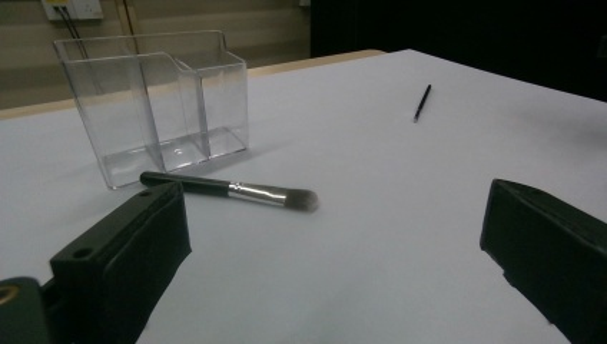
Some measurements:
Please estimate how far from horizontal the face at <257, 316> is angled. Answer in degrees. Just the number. 0
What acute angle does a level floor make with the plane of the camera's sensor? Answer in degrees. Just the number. 55
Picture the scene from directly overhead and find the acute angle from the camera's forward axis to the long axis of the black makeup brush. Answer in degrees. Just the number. 85
